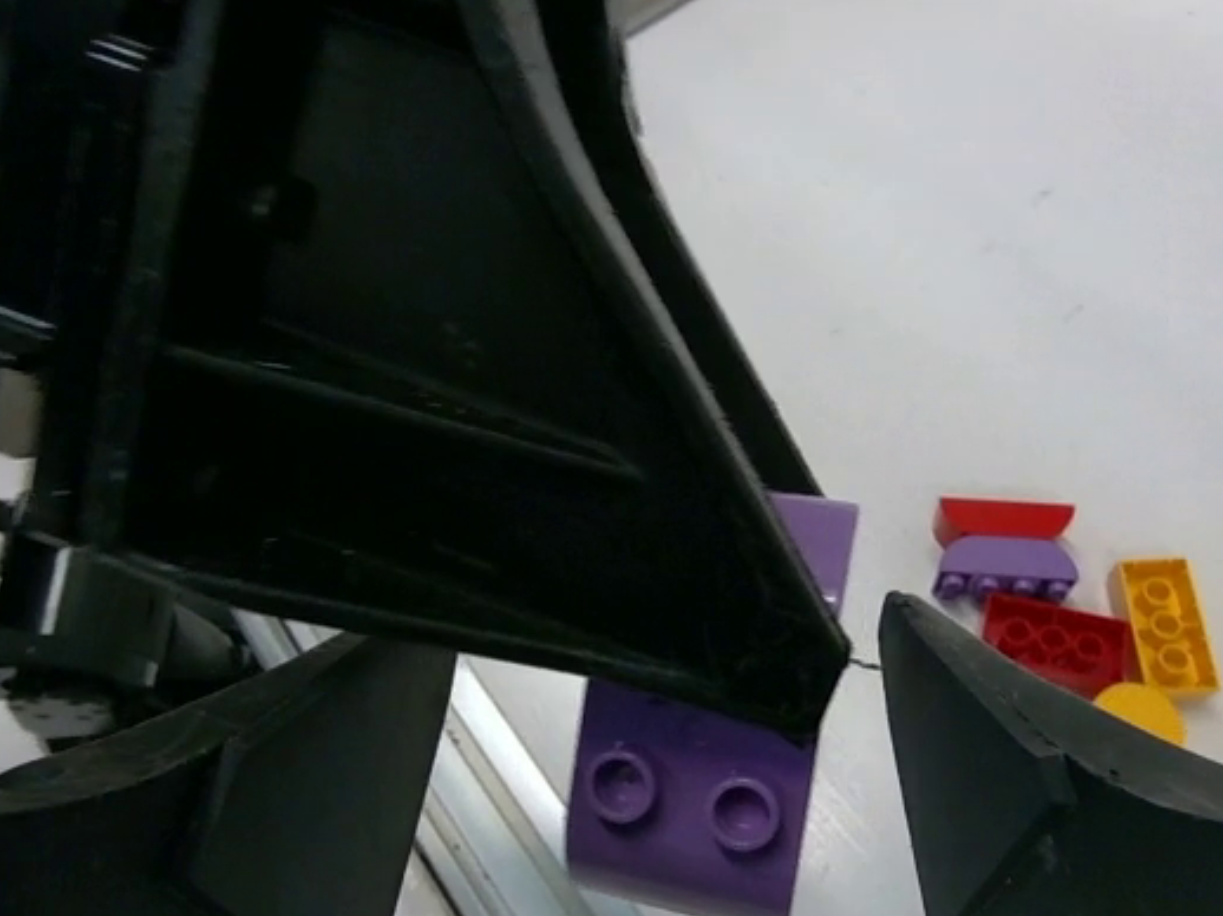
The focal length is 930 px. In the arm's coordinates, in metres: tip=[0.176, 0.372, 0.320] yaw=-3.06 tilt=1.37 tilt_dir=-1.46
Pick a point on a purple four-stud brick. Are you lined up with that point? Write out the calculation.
Purple four-stud brick: pixel (690, 796)
Going straight down, the gripper lands at: (661, 614)
Offset right in the image ≈ 0.007 m
Offset up in the image ≈ -0.032 m
Image right, in the arm's axes = (cos(yaw), sin(yaw)) = (cos(-3.06), sin(-3.06)) = (-0.997, -0.082)
Image up, in the arm's axes = (-sin(yaw), cos(yaw)) = (0.082, -0.997)
Move = offset right × image right + offset up × image up = 0.007 × (-0.997, -0.082) + (-0.032) × (0.082, -0.997) = (-0.010, 0.031) m
Goal = tip + move = (0.176, 0.372) + (-0.010, 0.031) = (0.166, 0.403) m
Distance to move = √((-0.010)² + 0.031²) = 0.033 m
Lined up (within 0.02 m)? 0.033 ≥ 0.02, so no
